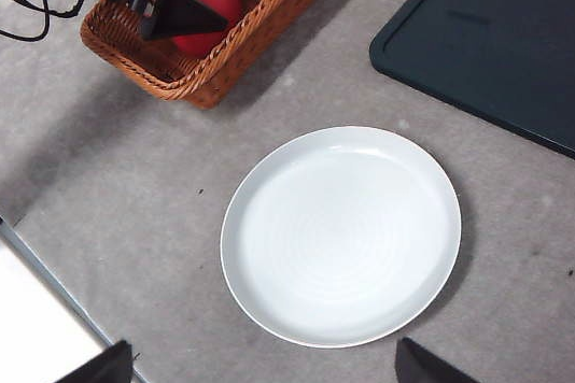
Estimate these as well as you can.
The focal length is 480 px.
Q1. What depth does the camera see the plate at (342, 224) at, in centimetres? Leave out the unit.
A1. 38.6

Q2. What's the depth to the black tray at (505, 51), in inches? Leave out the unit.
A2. 15.6

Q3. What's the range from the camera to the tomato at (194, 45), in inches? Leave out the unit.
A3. 18.7

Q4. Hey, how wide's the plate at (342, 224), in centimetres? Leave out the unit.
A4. 18.3

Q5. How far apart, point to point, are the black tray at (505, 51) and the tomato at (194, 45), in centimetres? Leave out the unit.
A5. 27.8

